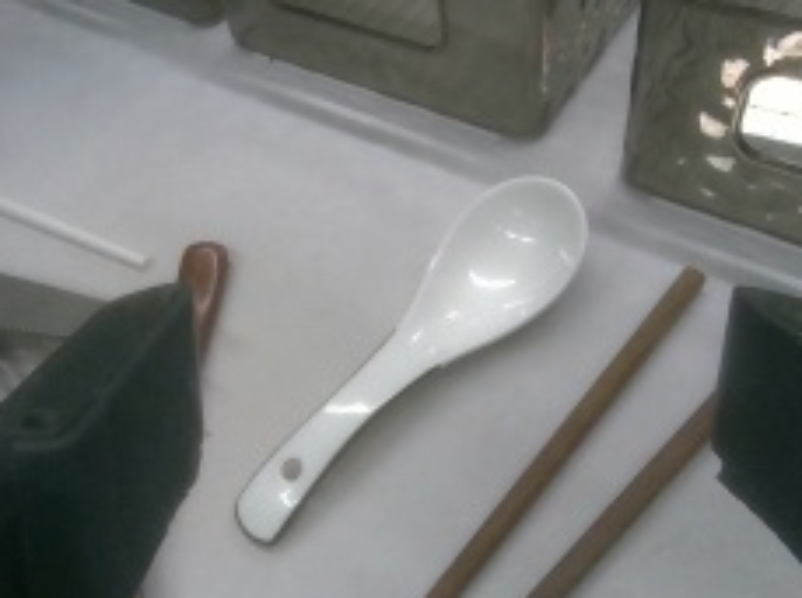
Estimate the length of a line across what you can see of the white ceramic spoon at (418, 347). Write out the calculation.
Physical size ≈ 14.0 cm
Edge pixels: (241, 524), (573, 193)
Size in the image = √((573 − 241)² + (524 − 193)²) = 469 px
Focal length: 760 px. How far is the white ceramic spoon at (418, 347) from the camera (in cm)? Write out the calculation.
Depth = focal length × physical size ÷ size in the image = 760 × 14.0 ÷ 469 = 22.7 cm
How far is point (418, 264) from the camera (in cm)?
25.3
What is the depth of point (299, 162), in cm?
29.0
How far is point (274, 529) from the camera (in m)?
0.201
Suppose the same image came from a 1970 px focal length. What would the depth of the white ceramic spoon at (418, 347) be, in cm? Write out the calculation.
Depth = focal length × physical size ÷ size in the image = 1970 × 14.0 ÷ 469 = 58.8 cm
